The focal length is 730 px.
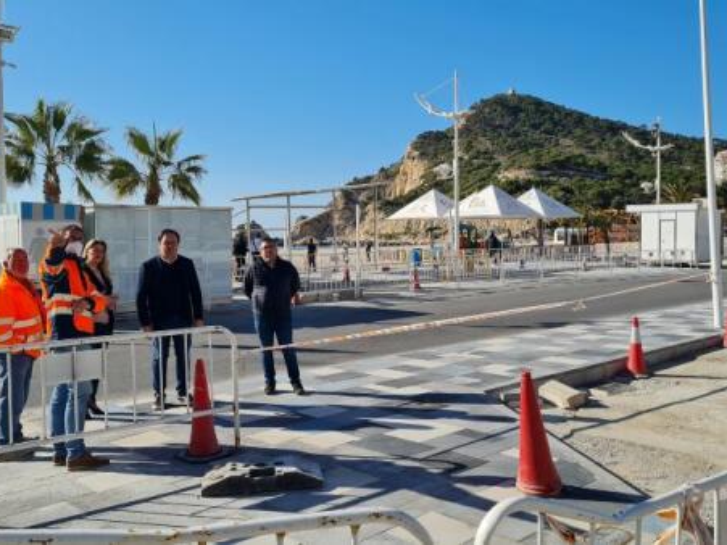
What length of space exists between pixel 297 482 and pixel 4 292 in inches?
111

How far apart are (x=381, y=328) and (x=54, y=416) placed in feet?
28.5

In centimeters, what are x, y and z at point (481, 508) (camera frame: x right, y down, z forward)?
(75, 151, 468)

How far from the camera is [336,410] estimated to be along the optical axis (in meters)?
7.25

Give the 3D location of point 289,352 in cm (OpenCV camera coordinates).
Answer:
(-80, 87, 793)

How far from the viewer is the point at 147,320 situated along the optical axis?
725 cm

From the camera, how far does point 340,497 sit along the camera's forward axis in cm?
487

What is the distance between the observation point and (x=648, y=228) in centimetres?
3279

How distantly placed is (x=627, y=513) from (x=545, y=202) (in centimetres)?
3041

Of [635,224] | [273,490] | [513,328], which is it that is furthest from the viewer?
[635,224]

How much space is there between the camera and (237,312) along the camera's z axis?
17.1 metres

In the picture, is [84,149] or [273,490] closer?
[273,490]

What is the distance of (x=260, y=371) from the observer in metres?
9.54

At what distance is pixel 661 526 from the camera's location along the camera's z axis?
4240 mm

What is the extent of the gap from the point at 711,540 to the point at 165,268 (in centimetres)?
557

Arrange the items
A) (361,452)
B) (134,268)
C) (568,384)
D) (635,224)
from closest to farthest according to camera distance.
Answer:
(361,452) < (568,384) < (134,268) < (635,224)

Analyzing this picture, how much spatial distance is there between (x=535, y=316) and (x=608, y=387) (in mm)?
6370

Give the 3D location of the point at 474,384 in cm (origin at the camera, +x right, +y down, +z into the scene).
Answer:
(127, 128, 833)

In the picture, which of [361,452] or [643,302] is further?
[643,302]

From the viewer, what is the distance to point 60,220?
14.9 meters

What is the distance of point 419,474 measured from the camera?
5302mm

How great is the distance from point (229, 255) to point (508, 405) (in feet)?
35.8

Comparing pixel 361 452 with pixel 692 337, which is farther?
pixel 692 337
